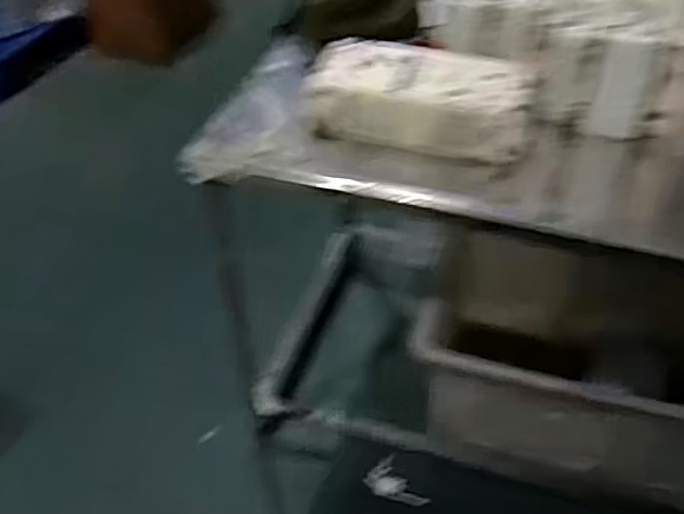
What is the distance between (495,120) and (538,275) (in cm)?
77.6

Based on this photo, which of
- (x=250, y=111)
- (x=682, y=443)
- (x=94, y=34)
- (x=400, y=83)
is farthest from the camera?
(x=94, y=34)

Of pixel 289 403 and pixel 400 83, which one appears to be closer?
pixel 400 83

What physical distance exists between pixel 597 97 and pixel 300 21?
0.551 meters

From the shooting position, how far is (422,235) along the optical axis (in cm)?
190.3

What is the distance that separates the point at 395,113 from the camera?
1013mm

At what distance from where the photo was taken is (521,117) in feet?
3.192

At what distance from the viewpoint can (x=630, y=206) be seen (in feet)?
3.511

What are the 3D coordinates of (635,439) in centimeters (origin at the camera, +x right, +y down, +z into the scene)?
(65.0, 40.4, 152.1)

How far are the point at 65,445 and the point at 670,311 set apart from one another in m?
1.419

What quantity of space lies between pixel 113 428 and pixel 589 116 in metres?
1.294

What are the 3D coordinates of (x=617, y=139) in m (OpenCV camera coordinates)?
(0.418, -0.178, 1.040)

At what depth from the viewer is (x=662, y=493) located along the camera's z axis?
1491 mm

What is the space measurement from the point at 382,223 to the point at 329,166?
86.4 cm

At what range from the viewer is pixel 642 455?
151.5cm

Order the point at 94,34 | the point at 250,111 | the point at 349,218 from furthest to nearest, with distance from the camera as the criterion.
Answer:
the point at 94,34 → the point at 349,218 → the point at 250,111

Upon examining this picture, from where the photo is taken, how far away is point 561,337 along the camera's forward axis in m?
1.658

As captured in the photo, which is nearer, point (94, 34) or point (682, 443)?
point (682, 443)

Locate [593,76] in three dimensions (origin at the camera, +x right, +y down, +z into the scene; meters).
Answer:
(0.365, -0.262, 0.993)

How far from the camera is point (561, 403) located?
1564mm

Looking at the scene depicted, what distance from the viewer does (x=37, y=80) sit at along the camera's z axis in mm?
2470

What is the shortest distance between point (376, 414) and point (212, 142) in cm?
84.3

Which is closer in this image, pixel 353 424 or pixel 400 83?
pixel 400 83
